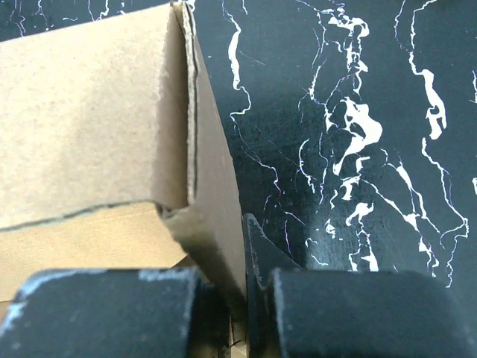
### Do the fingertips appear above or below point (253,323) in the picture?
above

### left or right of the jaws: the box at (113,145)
left

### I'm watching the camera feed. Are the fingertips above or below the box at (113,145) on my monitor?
below

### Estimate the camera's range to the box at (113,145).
6.1 centimetres

